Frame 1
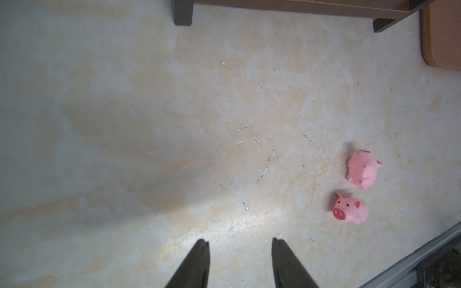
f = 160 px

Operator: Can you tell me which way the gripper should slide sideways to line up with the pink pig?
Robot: right
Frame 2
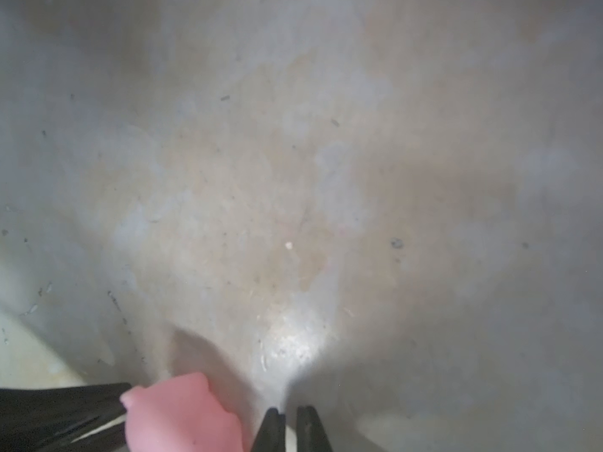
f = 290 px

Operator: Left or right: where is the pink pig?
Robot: left
